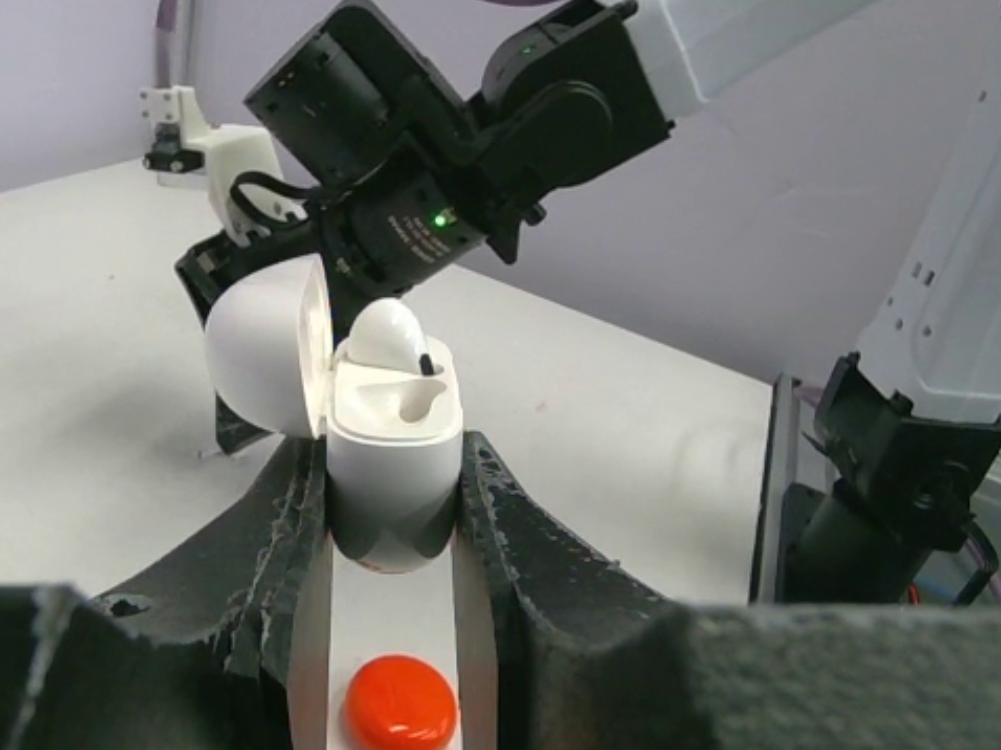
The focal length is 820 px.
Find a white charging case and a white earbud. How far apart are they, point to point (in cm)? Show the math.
White charging case: pixel (388, 422), depth ≈ 11.9 cm
White earbud: pixel (388, 338), depth ≈ 13.5 cm
Offset across the image ≈ 1.2 cm
Depth offset = 13.5 - 11.9 = 1.6 cm
Straight-line distance = sqrt(offset across the image^2 + depth offset^2) = sqrt(1.2^2 + 1.6^2) = 2.0 cm
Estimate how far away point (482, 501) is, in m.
0.11
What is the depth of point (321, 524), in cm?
10.4
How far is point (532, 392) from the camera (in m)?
0.65
